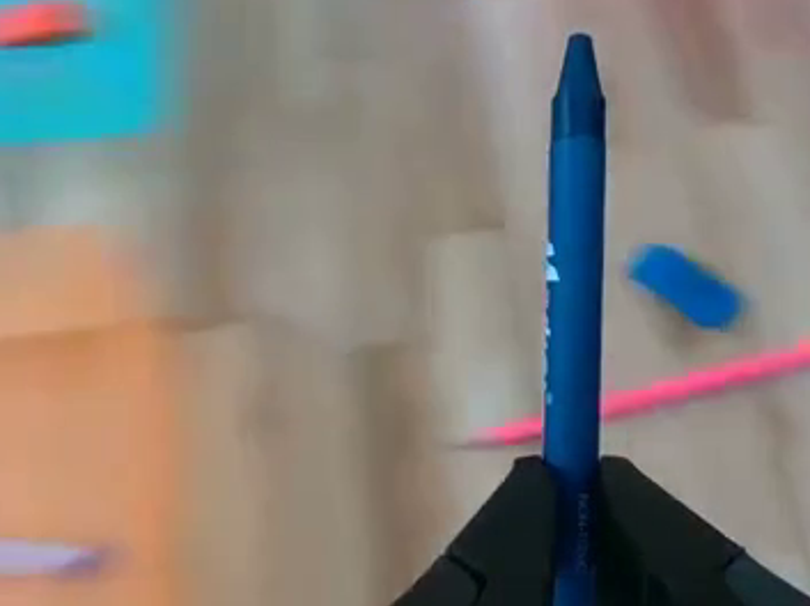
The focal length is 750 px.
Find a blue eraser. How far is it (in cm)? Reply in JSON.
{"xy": [666, 272], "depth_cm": 34.9}
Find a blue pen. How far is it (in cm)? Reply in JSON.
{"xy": [579, 106], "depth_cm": 9.8}
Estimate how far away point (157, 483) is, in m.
0.313
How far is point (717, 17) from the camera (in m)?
0.407
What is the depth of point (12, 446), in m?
0.315
